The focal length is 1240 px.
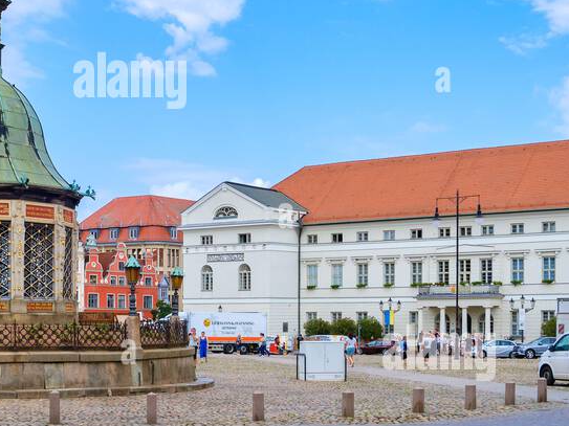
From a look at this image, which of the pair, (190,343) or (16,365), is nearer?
(16,365)

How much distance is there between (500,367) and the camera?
5163 cm

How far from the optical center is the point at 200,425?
2194 centimetres

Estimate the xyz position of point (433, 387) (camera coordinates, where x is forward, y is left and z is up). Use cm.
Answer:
(3545, -403, -479)

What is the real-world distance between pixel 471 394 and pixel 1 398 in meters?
9.96

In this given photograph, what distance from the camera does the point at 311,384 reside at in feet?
119

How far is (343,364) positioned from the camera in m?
39.3

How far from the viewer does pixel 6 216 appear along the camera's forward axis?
113 feet

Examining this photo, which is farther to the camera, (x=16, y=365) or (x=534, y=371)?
(x=534, y=371)

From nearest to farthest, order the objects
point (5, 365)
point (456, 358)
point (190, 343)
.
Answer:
point (5, 365) → point (190, 343) → point (456, 358)

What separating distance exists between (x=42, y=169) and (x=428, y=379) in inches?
551

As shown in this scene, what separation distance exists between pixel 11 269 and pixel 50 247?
1.79 m

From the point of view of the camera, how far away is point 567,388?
119 ft

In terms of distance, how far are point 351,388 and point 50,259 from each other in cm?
928

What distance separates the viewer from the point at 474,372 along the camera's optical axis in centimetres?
4730

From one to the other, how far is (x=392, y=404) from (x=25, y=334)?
27.5 feet

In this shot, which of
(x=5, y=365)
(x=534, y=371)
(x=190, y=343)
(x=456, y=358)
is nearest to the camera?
(x=5, y=365)

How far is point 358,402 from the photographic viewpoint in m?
29.1

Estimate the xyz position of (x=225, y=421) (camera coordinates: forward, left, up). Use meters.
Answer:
(22.99, 1.09, -3.79)

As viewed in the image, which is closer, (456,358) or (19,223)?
(19,223)

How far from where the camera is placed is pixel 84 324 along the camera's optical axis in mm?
32900

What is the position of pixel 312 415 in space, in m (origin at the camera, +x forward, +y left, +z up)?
(24.90, -0.52, -3.94)

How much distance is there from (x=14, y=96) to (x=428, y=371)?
19.6 meters
